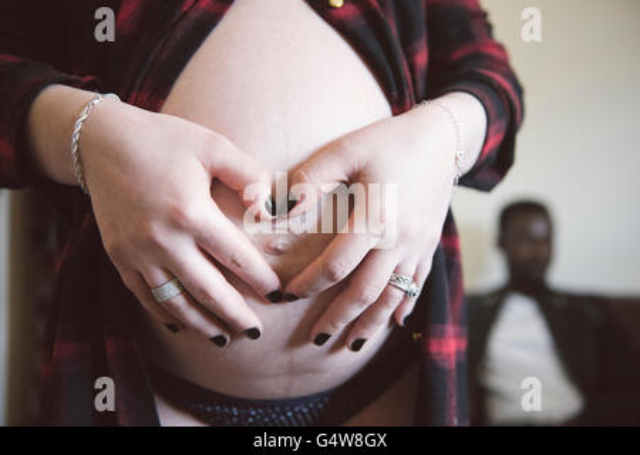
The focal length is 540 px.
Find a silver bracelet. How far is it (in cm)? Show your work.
Pixel: (77, 135)
Edges: (80, 186), (96, 94)
Size in the image = sqrt((96 - 80)^2 + (186 - 94)^2) = 93 px
Physical size ≈ 5.8 cm
Depth = focal length * physical size / size in the image = 540 * 5.8 / 93 = 33.7 cm
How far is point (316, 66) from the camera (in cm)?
38.0
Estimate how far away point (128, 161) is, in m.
0.32
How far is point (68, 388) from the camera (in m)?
0.38
